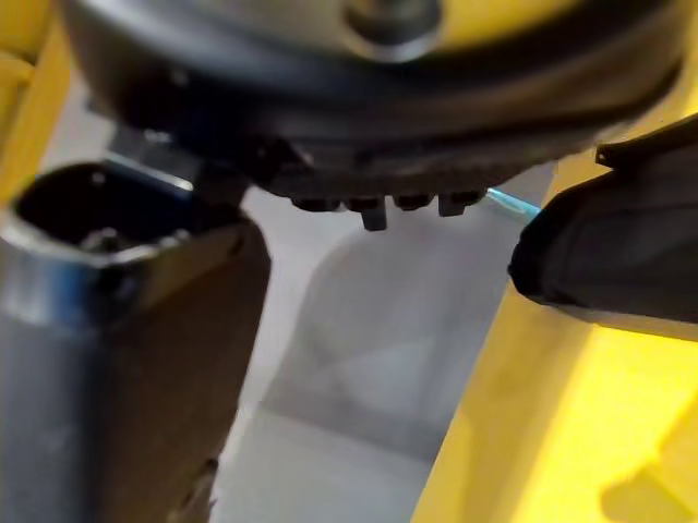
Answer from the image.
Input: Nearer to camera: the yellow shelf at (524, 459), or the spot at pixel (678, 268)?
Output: spot at pixel (678, 268)
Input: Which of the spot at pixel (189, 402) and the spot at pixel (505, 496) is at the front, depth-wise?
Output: spot at pixel (189, 402)
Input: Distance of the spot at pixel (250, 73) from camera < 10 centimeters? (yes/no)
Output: Yes
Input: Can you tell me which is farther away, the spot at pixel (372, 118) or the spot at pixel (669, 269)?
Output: spot at pixel (669, 269)
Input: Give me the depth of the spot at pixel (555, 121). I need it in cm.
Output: 4.6
